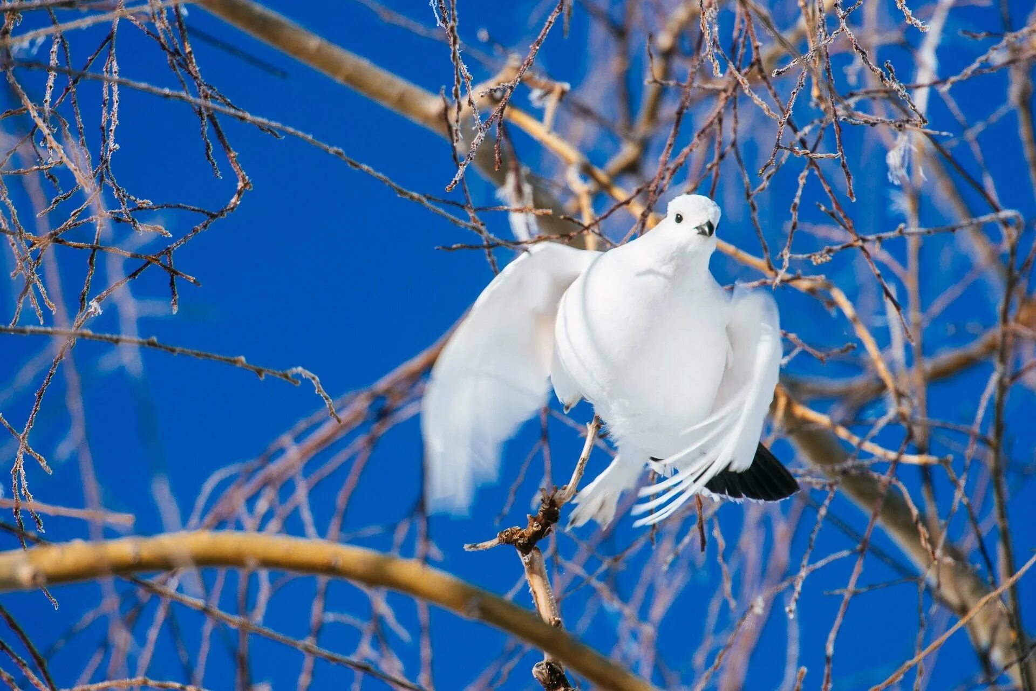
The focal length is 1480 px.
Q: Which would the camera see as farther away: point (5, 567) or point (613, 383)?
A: Point (613, 383)
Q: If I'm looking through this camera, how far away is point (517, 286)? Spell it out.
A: One hundred nine centimetres
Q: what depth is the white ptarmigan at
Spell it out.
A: One hundred seven centimetres
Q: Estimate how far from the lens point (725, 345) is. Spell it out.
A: One hundred ten centimetres
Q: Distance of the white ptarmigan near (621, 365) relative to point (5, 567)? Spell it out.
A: Fifty centimetres
